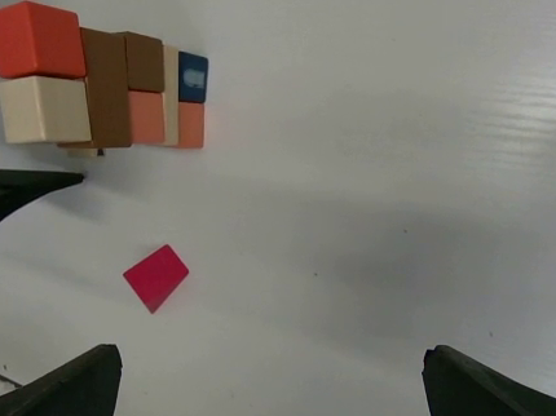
Operator: If this photo were flipped vertically, which side would the pale wood block @ [43, 109] be on, left or right?
Robot: left
Operator: In a top-to-bottom list of what's in the photo, would the orange block @ [36, 38] be placed ahead of the pale wood block @ [43, 109]?
Robot: yes
Operator: Dragging the mouse pointer from the orange block @ [36, 38] to the red block @ [158, 274] in this image, which way would it move, right or left?
Robot: right
Operator: To widen the gap between the orange block @ [36, 38] and the red-orange cube @ [192, 113] by moving only the orange block @ [36, 38], should it be shoved right or left in the image?
Robot: left
Operator: Splitting the photo into two halves along a vertical line through the gripper, is the red-orange cube @ [192, 113] found in the right or left part?
Robot: left
Operator: Is it false or true that the red block @ [158, 274] lies on the side of the pale wood block @ [43, 109] opposite the left?
Robot: true
